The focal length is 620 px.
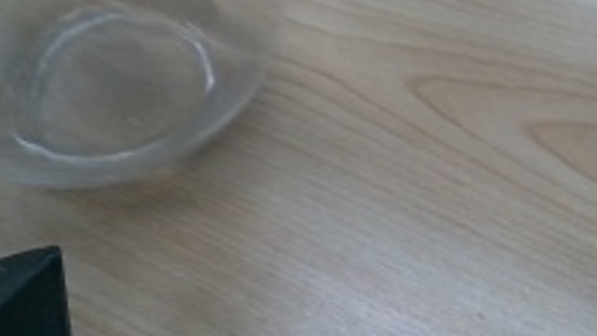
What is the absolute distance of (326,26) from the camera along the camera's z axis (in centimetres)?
15.9

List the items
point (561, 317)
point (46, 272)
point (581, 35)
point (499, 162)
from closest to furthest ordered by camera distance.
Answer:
point (46, 272)
point (561, 317)
point (499, 162)
point (581, 35)

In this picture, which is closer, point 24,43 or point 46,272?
point 46,272

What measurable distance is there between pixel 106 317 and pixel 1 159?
0.05m

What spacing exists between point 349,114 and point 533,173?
4.2cm

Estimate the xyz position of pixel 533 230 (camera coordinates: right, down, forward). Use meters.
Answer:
(0.048, 0.013, 0.125)

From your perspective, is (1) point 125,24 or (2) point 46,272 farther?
(1) point 125,24

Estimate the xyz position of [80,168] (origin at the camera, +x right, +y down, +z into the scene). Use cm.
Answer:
(-4.7, 0.0, 13.3)

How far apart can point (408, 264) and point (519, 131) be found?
0.04 meters

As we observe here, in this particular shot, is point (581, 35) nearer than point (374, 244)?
No

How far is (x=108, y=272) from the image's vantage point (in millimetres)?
122

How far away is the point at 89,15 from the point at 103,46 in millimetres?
12

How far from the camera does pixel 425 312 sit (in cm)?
11.5

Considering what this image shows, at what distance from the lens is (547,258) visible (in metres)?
0.12

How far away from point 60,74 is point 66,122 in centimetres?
1.5

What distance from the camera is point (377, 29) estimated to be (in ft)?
0.52

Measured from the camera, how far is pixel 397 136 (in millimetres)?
139

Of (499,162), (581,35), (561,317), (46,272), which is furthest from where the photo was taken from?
(581,35)

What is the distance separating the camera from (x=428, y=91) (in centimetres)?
14.6

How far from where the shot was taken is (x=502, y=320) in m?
0.11

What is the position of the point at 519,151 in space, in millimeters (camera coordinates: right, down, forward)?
(48, -3, 136)

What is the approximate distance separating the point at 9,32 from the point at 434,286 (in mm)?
121

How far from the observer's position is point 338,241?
0.408 feet
